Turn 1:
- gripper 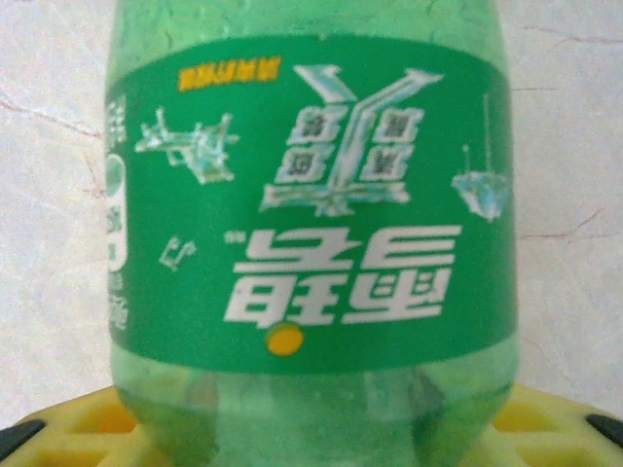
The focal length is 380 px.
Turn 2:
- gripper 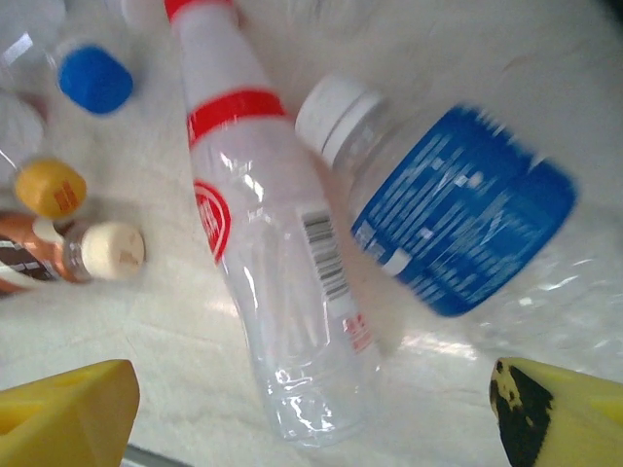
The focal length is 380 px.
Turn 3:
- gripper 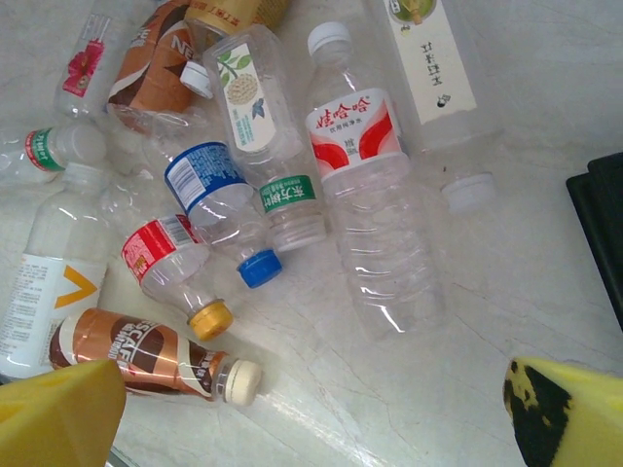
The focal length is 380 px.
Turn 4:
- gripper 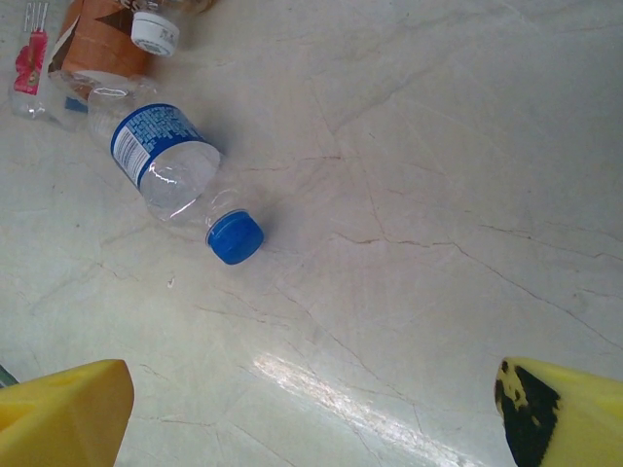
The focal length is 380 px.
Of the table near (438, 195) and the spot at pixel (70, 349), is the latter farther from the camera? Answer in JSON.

{"estimate": true}

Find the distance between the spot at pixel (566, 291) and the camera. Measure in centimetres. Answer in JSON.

{"estimate_cm": 17.0}

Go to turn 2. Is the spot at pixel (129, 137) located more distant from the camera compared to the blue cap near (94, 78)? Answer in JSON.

{"estimate": true}

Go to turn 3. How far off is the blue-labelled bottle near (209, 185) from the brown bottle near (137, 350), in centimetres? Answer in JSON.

{"estimate_cm": 13.5}

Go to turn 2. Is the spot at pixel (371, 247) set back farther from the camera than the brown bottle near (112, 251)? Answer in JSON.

{"estimate": false}

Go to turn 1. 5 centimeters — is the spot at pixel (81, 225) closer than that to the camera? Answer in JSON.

{"estimate": false}

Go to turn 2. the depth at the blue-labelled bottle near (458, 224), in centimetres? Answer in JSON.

{"estimate_cm": 10.7}

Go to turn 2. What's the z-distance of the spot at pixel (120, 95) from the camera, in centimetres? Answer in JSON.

{"estimate_cm": 19.7}

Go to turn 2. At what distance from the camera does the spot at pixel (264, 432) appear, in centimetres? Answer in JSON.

{"estimate_cm": 22.3}

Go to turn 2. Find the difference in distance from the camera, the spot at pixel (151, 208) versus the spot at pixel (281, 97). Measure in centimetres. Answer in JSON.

{"estimate_cm": 3.8}

